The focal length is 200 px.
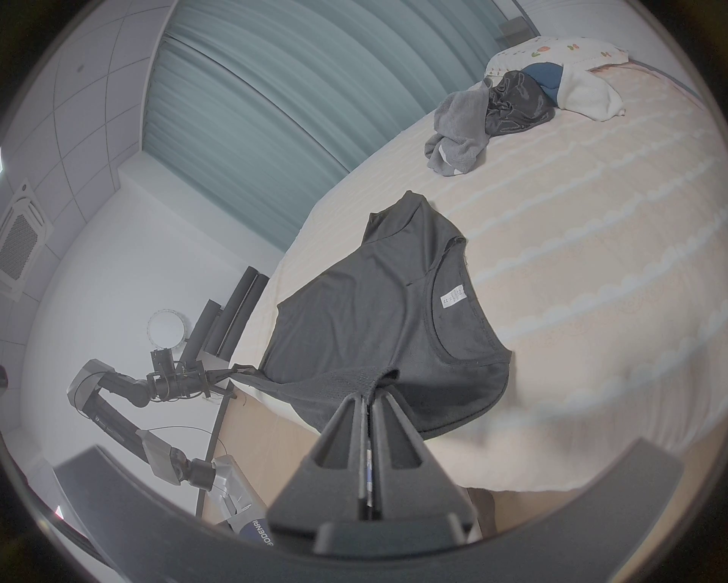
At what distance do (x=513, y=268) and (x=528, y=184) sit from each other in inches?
6.01

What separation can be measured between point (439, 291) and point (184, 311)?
2736 mm

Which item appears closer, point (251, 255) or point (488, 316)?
point (488, 316)

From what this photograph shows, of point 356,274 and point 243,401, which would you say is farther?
point 243,401

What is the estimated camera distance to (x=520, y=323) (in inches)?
6.13

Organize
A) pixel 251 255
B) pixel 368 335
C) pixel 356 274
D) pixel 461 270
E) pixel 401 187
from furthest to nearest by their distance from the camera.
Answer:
1. pixel 251 255
2. pixel 401 187
3. pixel 356 274
4. pixel 368 335
5. pixel 461 270

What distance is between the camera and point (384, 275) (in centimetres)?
34.3

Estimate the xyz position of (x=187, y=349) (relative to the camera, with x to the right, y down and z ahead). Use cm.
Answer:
(-196.6, 64.6, 169.0)

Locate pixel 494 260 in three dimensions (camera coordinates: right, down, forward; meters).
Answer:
(0.159, -0.037, 0.209)

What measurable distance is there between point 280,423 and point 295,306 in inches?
39.76

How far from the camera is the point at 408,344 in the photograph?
0.24 meters

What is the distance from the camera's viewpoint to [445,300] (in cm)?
23.4

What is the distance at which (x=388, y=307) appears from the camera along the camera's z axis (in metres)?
0.30

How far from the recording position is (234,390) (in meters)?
1.96

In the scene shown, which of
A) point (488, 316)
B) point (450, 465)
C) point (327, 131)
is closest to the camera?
point (450, 465)

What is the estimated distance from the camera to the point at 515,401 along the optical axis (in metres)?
0.13

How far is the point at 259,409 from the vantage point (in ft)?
4.41

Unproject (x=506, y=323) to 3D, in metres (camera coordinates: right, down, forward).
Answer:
(0.141, 0.032, 0.167)

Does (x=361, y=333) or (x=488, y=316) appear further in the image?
(x=361, y=333)

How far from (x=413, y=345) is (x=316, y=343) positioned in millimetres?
229

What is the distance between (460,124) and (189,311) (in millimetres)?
2820

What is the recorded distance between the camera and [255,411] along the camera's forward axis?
1.38m

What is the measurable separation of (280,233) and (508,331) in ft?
8.52
